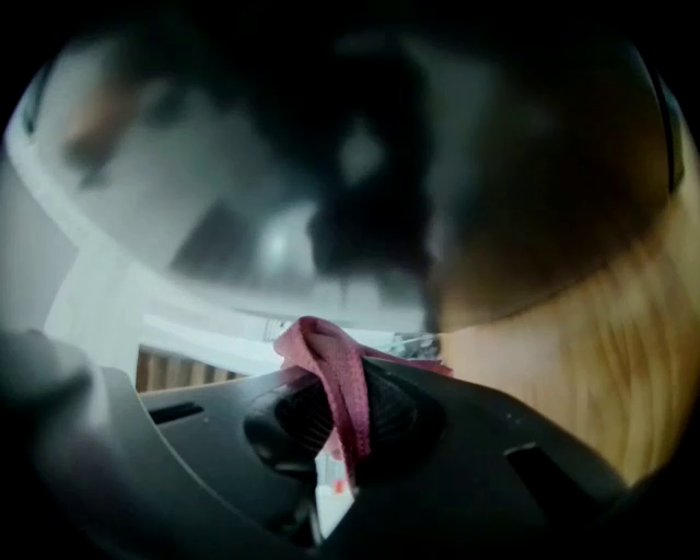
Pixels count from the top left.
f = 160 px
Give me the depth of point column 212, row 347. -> about 85.4 cm
